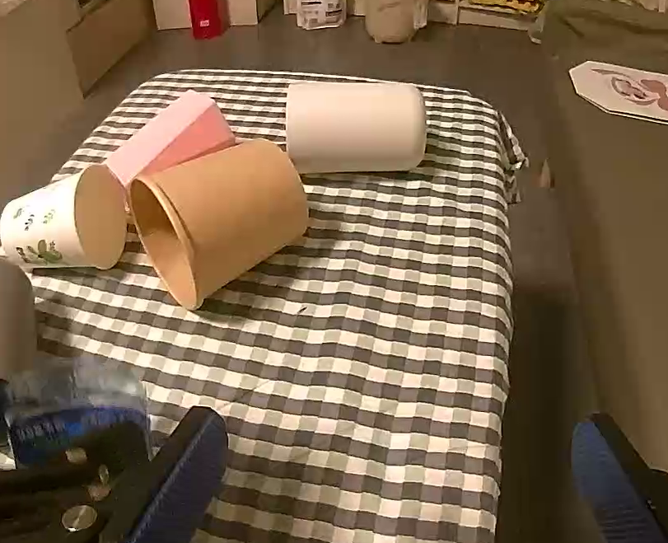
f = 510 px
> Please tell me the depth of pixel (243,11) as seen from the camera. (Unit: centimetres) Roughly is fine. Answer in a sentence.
Pixel (243,11) is at a depth of 185 centimetres.
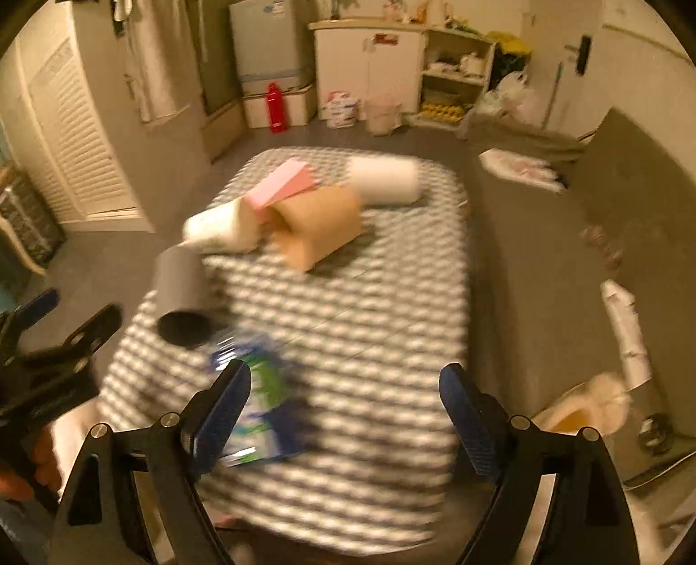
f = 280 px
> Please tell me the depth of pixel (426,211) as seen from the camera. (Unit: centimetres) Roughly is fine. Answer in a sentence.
Pixel (426,211) is at a depth of 40 centimetres.
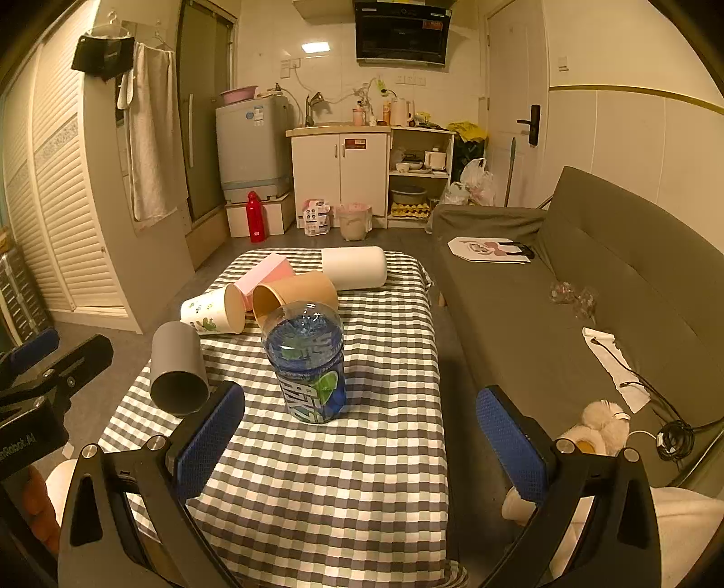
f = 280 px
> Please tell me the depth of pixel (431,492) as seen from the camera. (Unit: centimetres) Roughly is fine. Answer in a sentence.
Pixel (431,492) is at a depth of 20 centimetres.
